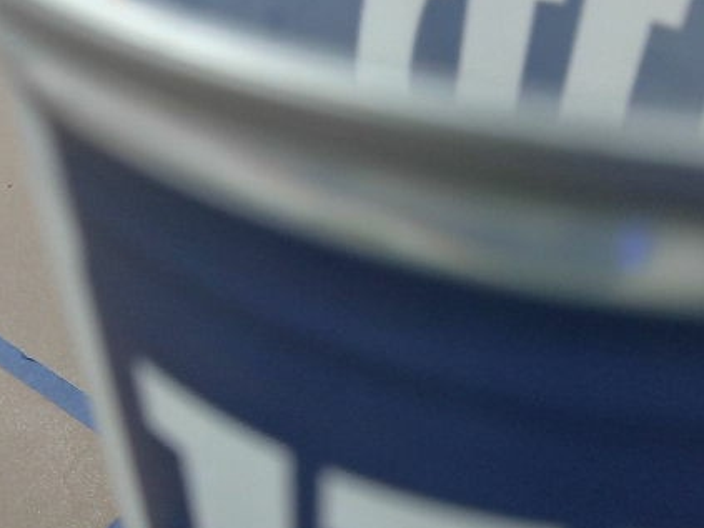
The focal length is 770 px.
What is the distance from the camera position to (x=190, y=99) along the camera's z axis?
0.476 ft

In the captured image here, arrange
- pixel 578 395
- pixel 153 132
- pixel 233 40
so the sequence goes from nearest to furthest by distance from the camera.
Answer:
pixel 578 395, pixel 153 132, pixel 233 40

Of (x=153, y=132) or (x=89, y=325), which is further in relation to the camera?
(x=89, y=325)

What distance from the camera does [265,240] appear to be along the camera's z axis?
0.452 ft

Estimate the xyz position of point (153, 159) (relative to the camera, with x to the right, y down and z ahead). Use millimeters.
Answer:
(-39, -21, 149)

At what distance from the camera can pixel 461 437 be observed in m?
0.127

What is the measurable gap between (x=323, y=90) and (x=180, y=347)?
0.055m

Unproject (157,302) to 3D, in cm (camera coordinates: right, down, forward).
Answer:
(-3.8, 0.8, 15.0)

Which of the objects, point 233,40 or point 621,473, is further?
point 233,40

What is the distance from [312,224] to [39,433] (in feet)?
0.581

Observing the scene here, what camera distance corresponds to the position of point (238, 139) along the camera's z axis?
0.467 feet

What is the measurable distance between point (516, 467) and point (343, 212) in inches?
2.02

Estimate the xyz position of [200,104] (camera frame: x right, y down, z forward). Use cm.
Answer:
(-2.9, -3.0, 14.4)

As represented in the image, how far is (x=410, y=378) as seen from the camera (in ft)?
0.420

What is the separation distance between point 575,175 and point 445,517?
0.200 feet

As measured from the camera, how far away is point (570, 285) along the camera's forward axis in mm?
129

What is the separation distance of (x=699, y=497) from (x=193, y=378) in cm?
9.0

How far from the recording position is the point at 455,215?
134mm

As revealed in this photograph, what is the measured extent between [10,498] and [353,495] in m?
0.163

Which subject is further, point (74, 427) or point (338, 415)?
point (74, 427)

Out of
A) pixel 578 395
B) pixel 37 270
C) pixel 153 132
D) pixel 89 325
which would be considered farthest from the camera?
pixel 37 270

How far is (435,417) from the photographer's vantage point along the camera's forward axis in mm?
127

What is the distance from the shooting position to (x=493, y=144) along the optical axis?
0.433 ft
